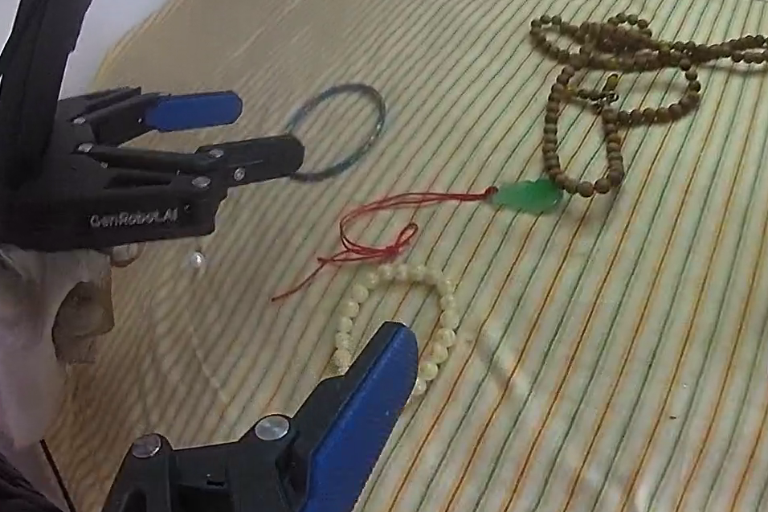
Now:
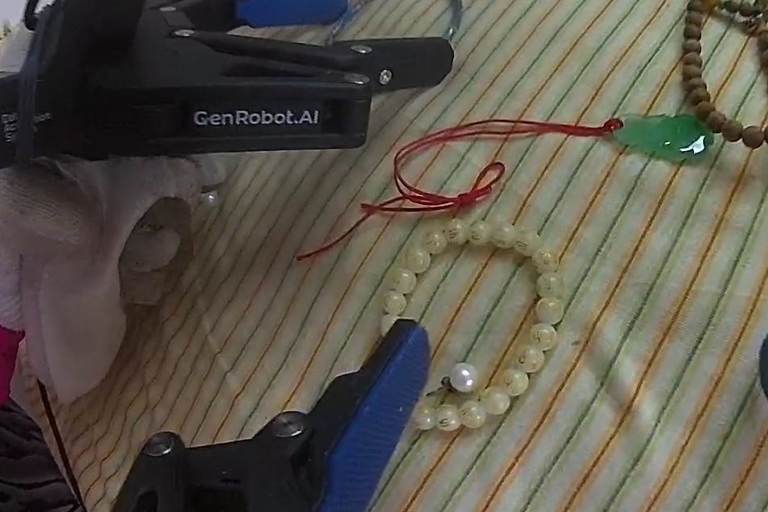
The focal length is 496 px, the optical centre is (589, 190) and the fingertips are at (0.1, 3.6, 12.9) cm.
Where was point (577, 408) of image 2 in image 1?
[472, 386]
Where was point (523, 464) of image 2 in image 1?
[437, 430]
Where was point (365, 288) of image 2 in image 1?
[322, 317]
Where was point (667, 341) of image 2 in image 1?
[533, 335]
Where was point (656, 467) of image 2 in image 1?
[531, 424]
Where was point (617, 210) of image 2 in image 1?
[495, 249]
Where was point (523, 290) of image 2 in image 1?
[432, 308]
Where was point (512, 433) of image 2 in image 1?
[429, 408]
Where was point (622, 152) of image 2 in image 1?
[499, 209]
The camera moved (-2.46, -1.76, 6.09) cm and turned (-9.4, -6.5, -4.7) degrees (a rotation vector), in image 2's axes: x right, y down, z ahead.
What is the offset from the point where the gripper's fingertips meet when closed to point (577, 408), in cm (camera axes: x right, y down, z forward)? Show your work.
In image 1: (472, 386)
Lens distortion: noticeable, but triangulation still works here
With the camera's turn undone = (472, 386) rotated by (9.4, 6.5, 4.7) degrees = (523, 287)
Disparity in y = 287 - 408 = -121 px
Pixels from centre = 287 - 190 = 97 px
Depth = (focal length × move down - pixels from centre × move ahead) / disparity = (496 × (-1.76) - 97 × 6.09) / (-121) = (-872.96 - 590.73) / (-121) = -1463.69 / (-121) = 12.1 cm
Right of the camera ≈ -0.3 cm
Down from the camera ≈ 5.7 cm
Offset = (right, down, depth) - fingertips = (-0.3, 5.7, 12.1) - (0.1, 3.6, 12.9) = (-0.4, 2.1, -0.8) cm
Between the fingers? maybe
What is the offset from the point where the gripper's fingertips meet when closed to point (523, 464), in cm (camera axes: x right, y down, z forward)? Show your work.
In image 1: (437, 430)
Lens distortion: noticeable, but triangulation still works here
With the camera's turn undone = (437, 430) rotated by (9.4, 6.5, 4.7) degrees = (490, 321)
Disparity in y = 321 - 464 = -143 px
Pixels from centre = 321 - 190 = 131 px
Depth = (focal length × move down - pixels from centre × move ahead) / disparity = (496 × (-1.76) - 131 × 6.09) / (-143) = (-872.96 - 797.79) / (-143) = -1670.75 / (-143) = 11.7 cm
Right of the camera ≈ -1.8 cm
Down from the camera ≈ 7.3 cm
Offset = (right, down, depth) - fingertips = (-1.8, 7.3, 11.7) - (0.1, 3.6, 12.9) = (-1.9, 3.7, -1.2) cm
Between the fingers? no
